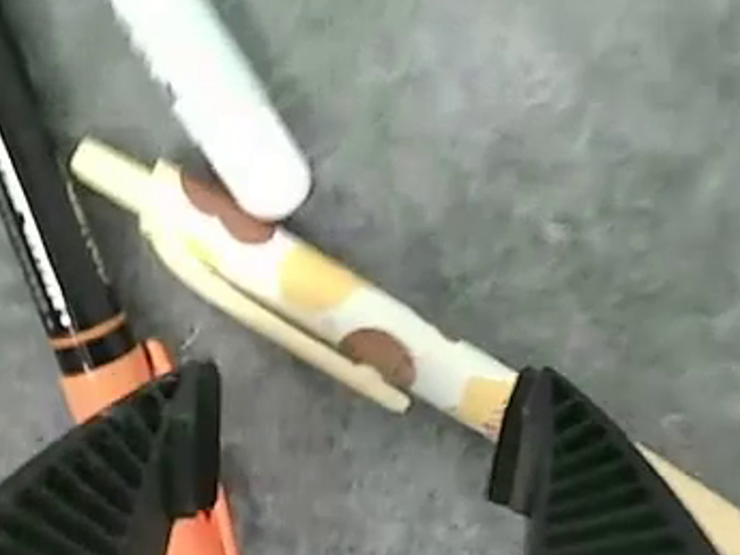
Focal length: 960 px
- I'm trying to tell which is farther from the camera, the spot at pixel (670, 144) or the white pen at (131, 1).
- The spot at pixel (670, 144).
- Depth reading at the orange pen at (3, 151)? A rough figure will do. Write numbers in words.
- Thirteen centimetres.
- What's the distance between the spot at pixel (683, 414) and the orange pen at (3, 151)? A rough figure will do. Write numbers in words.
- Eleven centimetres.
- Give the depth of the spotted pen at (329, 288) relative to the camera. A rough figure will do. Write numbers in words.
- Fourteen centimetres.
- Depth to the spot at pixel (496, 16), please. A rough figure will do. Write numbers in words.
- Fifteen centimetres.
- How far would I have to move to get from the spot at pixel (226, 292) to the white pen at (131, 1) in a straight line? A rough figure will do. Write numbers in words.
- Four centimetres.
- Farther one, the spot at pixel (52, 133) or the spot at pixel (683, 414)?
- The spot at pixel (683, 414).
